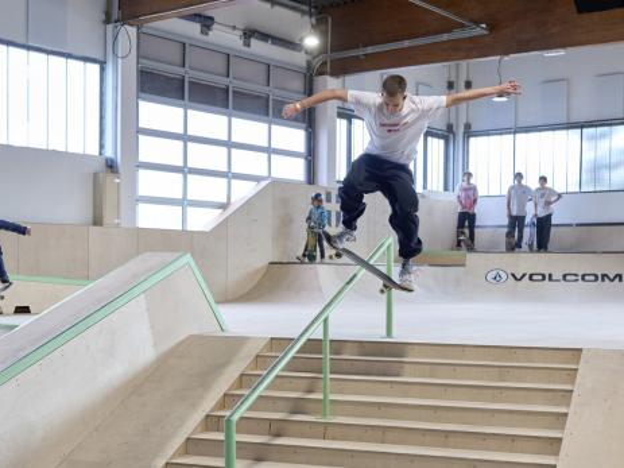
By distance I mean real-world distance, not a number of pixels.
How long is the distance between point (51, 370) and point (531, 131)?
745 inches

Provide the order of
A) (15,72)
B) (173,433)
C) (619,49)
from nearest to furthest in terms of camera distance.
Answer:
(173,433) < (15,72) < (619,49)

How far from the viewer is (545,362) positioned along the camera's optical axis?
6.44 metres

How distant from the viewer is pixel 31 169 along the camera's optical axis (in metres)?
14.7

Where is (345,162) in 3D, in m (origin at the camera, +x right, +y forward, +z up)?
(0.87, 21.41, 1.84)

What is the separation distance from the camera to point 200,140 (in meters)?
17.8

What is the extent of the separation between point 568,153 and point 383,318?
13.7 meters

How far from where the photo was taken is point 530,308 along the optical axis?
12556 millimetres

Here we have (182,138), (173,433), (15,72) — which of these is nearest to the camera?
(173,433)

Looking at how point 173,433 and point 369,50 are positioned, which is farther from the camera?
point 369,50

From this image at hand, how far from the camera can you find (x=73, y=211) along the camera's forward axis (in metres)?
15.4

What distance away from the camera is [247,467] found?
5.68 m

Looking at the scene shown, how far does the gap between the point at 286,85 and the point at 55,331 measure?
47.7 feet

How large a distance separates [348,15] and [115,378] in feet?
43.8

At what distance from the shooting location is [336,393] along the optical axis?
6595 millimetres

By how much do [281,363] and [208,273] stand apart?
1121cm

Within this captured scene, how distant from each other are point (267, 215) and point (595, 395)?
486 inches

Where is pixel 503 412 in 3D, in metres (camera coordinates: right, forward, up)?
(1.35, 5.86, -1.25)

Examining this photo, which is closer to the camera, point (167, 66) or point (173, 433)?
point (173, 433)

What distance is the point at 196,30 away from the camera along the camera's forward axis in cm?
1772

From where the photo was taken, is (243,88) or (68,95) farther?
(243,88)

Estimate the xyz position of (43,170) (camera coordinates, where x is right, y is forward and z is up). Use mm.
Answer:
(-4821, 14887, 1138)

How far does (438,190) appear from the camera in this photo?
23.9 meters
